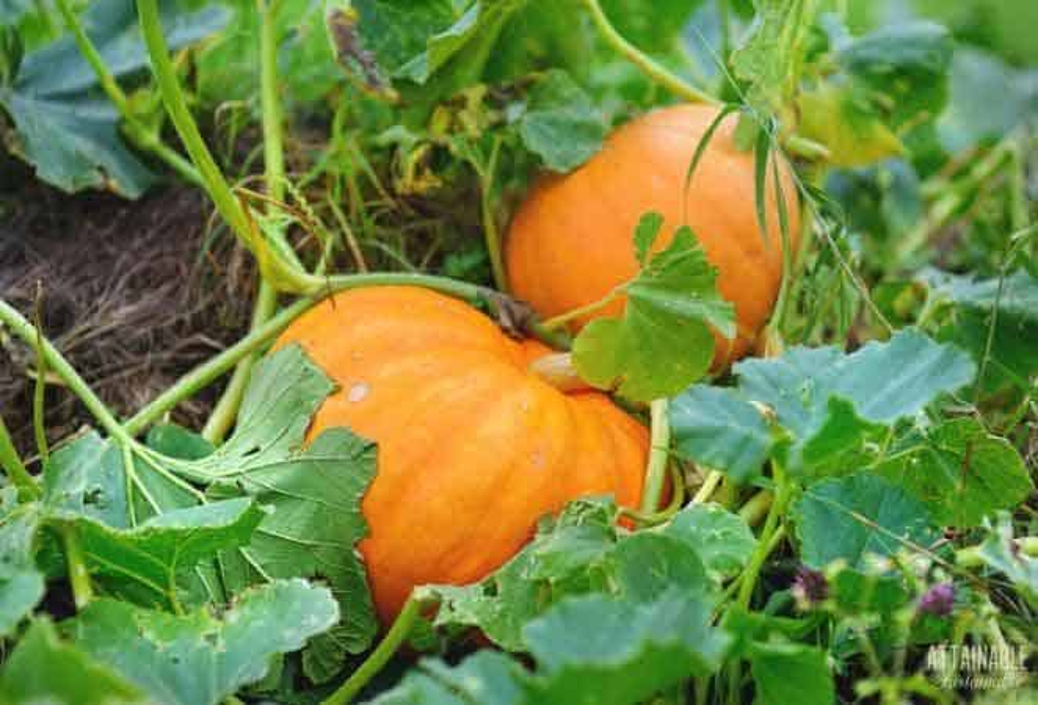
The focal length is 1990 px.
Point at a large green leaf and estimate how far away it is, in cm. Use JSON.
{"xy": [816, 404], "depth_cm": 117.2}
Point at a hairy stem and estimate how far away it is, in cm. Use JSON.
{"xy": [214, 368], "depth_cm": 146.0}
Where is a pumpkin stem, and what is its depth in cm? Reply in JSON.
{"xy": [558, 372], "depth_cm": 146.6}
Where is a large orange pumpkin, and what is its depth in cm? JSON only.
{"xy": [458, 434], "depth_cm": 137.9}
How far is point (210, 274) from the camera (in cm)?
166.9
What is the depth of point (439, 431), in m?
1.379
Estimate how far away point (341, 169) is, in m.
1.652
